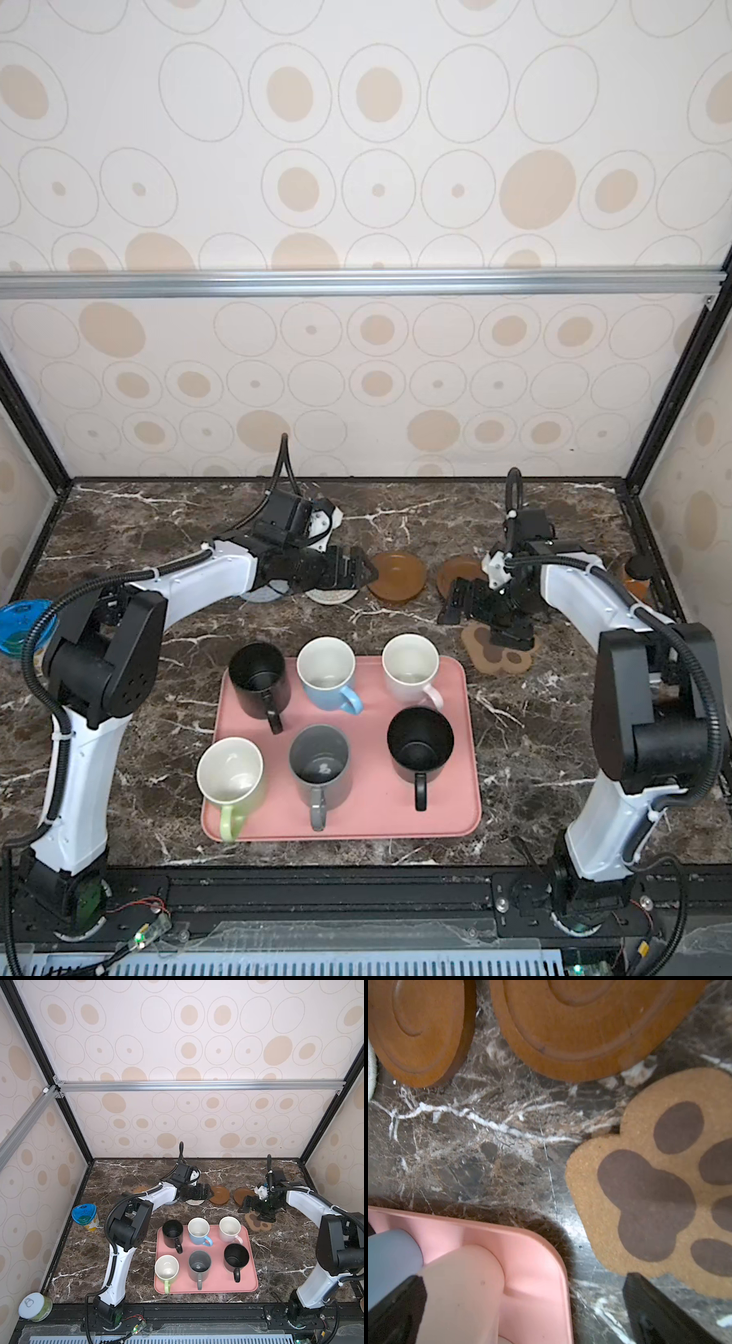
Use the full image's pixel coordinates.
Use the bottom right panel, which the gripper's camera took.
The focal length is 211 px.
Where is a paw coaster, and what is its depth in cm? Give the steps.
Location: (695, 1181)
Endpoints: (695, 1069), (695, 1290)
Span in the image = 1290 − 1069 = 221 px
Physical span ≈ 11.4 cm
Depth = focal length × physical span / span in the image = 211 × 11.4 / 221 = 10.9 cm
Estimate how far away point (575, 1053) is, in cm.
11.3
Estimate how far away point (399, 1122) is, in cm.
20.8
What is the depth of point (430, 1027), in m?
0.151
